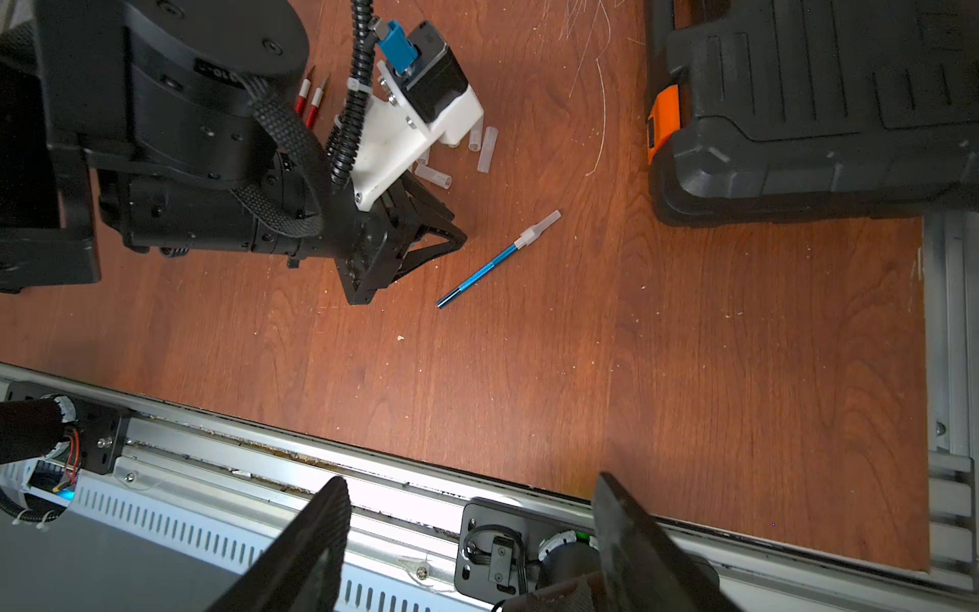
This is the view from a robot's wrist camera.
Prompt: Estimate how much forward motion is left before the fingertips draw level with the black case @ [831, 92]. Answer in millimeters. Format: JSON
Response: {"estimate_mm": 195}

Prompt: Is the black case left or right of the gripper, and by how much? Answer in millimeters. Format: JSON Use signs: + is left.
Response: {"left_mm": -232}

